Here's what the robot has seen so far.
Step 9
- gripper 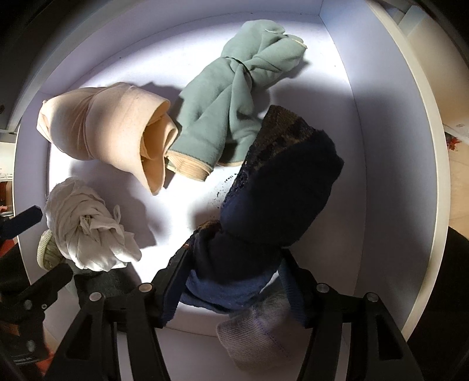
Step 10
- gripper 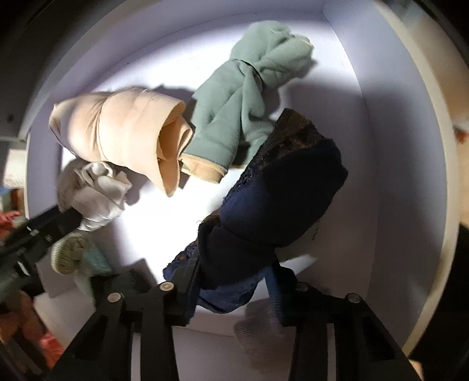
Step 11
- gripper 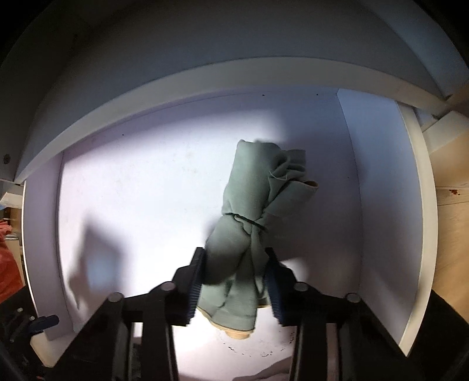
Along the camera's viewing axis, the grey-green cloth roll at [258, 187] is 0.10 m out.
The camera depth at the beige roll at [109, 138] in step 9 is 0.10 m.
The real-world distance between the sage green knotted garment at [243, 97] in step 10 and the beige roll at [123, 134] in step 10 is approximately 0.08 m.
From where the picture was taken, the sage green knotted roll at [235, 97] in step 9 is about 0.10 m away.
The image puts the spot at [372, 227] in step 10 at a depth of 0.12 m.
